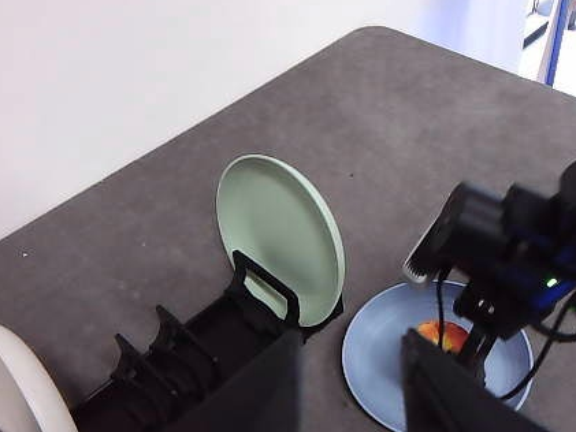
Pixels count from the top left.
Taking depth into account, the blue plate at pixel (376, 368) and point (114, 380) are 28 cm apart.
Along the camera's viewing axis, the blue plate at pixel (376, 368) is 66 cm out.
Point (114, 380) sits 67 cm from the camera.
The camera's distance to point (130, 220) comes out to 88 cm.
Of point (28, 390) and point (158, 339), the shallower in depth is point (28, 390).
Seen from the camera, point (204, 338) lies at a depth of 72 cm.
Looking at point (227, 291) and point (248, 138), what sits nearer the lens is point (227, 291).
